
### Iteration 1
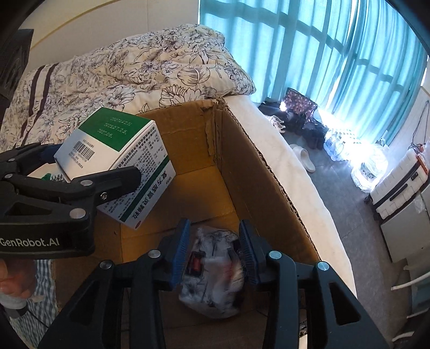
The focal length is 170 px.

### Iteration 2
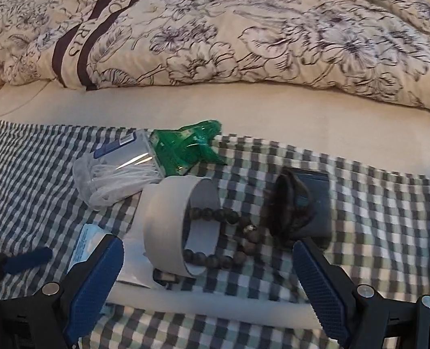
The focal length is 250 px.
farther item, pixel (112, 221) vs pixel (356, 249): Pixel (112, 221).
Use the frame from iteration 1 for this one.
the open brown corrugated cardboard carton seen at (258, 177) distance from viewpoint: 0.16 metres.
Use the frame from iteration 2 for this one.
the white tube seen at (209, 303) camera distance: 0.18 metres.
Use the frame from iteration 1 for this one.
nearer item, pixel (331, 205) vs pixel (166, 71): Pixel (166, 71).
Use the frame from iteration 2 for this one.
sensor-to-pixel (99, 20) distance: 0.44 metres.
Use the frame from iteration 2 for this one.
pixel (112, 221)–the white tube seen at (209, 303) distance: 0.13 metres.
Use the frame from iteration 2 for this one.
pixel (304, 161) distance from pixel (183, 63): 0.22 metres.
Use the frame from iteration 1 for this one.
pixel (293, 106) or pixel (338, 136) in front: Pixel (338, 136).
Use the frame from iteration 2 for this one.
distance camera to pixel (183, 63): 0.33 metres.
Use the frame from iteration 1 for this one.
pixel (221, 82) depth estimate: 0.41 metres.
